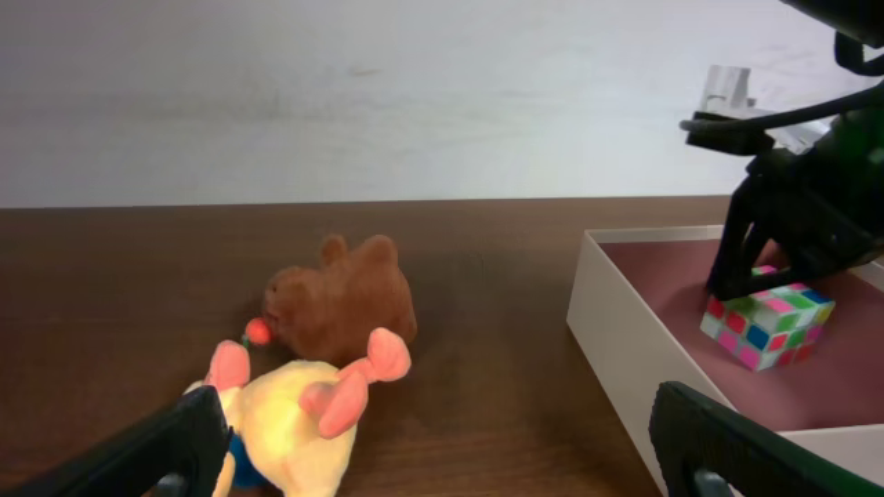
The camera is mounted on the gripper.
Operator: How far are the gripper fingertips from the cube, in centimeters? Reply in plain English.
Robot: Straight-line range from the fingertips to the cube: 34.1cm.
